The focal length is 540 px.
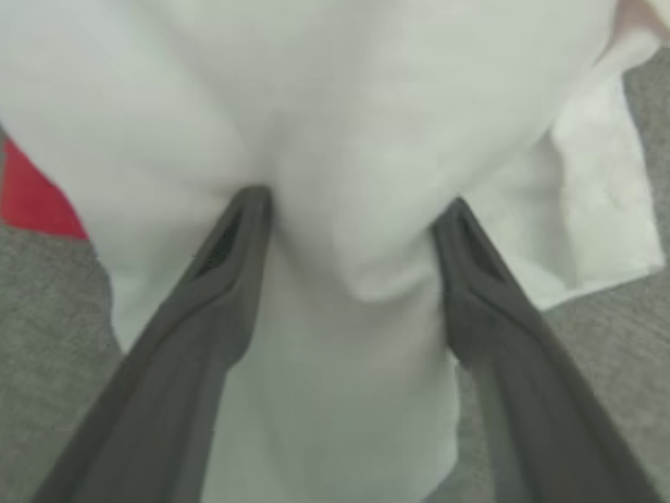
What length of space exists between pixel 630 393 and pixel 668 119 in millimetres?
53

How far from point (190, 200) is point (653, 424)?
98mm

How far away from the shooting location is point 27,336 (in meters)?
0.090

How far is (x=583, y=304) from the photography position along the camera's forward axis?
10.2 cm

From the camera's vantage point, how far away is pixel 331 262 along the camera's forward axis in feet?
0.302

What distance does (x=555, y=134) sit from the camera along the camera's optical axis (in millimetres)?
96

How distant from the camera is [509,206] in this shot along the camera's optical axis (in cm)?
9.9

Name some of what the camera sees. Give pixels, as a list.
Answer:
- garment (290, 43)

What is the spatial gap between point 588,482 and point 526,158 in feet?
0.184

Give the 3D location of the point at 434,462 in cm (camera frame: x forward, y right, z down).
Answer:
(10.4, 1.9, 3.9)

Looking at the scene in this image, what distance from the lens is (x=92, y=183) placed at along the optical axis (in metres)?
0.091

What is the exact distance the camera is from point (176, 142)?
0.092 m

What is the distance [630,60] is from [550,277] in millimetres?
43

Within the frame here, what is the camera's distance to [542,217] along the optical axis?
0.323 feet

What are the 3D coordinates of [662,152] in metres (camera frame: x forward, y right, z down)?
(0.100, 0.063, -0.019)
